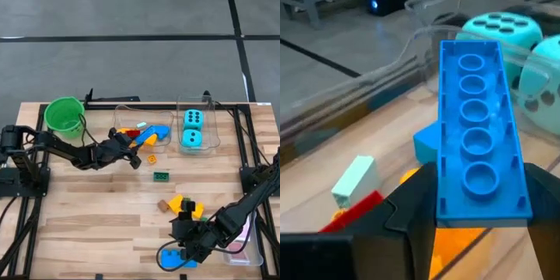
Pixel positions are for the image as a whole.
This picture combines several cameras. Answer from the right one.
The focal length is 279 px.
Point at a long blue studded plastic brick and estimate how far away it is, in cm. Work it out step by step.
Position in the image: (477, 134)
Edge pixels: (438, 134), (517, 133)
Apparent size = √((517 - 438)² + (134 - 133)²) = 79 px
Physical size ≈ 3.1 cm
Depth = focal length · physical size / apparent size = 279 · 3.1 / 79 = 10.9 cm
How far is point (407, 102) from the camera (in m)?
0.355
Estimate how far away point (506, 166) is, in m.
0.103
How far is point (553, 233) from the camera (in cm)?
7.6
